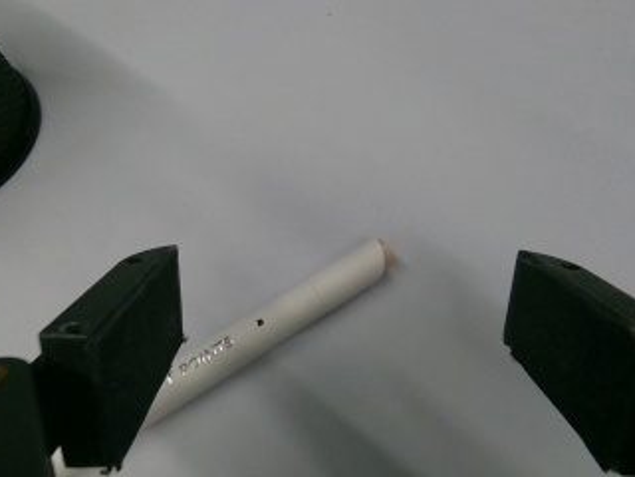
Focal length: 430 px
<question>Estimate the camera's range to the white pen at (278, 322).</question>
<answer>The white pen at (278, 322) sits about 5.2 inches away.</answer>
<question>How far off is the surface at (610, 223) from whoever took this picture?</question>
<answer>Depth: 6.2 inches.</answer>
<question>Is it the surface at (447, 30) or the surface at (249, 422) that's closer to the camera?</question>
<answer>Going with the surface at (249, 422).</answer>
<question>Camera distance of the surface at (544, 20)?</question>
<answer>That's 7.8 inches.</answer>
<question>Camera-to-surface at (247, 132) range?</question>
<answer>6.8 inches or so.</answer>
<question>camera to the surface at (560, 195) distance pls</question>
<answer>About 6.4 inches.</answer>
